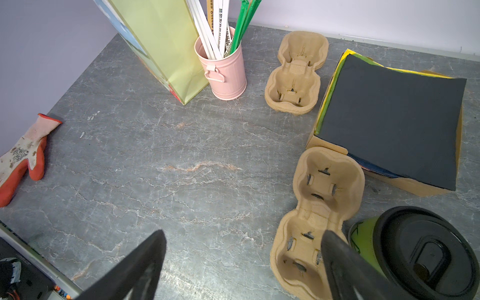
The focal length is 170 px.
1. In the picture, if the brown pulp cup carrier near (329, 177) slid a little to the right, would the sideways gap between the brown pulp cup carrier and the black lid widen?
no
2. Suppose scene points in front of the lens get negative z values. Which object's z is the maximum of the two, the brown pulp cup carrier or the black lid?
the black lid
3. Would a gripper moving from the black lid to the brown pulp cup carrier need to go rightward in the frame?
no
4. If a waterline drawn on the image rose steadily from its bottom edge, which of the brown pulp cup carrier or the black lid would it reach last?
the brown pulp cup carrier
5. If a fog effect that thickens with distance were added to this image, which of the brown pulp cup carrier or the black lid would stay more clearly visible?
the black lid
